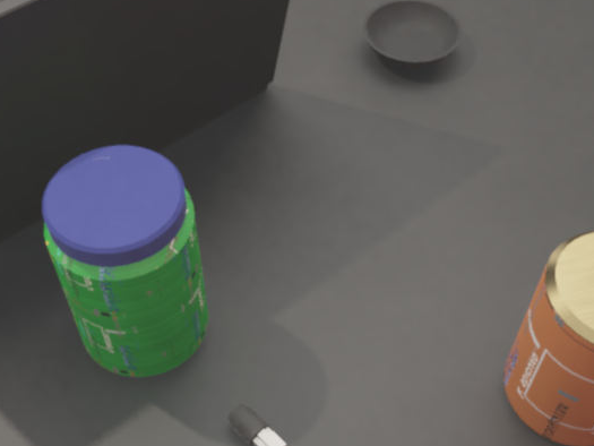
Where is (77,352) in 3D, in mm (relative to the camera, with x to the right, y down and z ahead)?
(-135, 79, 511)

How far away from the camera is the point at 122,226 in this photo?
41.2cm

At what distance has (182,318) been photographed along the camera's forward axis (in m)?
0.470

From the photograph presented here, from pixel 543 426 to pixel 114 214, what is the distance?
26.1cm

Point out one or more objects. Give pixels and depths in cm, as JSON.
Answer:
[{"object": "plug", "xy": [256, 431], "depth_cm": 46.5}, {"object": "jar", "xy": [128, 258], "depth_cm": 41.0}, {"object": "laptop", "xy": [33, 99], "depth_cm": 46.8}]

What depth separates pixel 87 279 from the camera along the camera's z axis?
1.372 ft

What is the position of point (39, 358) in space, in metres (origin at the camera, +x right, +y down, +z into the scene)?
(-0.158, 0.083, 0.508)

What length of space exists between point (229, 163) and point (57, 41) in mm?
190

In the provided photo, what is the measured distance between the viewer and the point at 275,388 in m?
0.497

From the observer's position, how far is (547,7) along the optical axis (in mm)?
725

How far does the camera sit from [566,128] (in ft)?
2.080

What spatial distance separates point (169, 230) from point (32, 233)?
192 mm

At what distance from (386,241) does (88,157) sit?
0.710 ft

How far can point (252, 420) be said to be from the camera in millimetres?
469

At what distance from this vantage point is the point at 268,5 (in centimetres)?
56.3
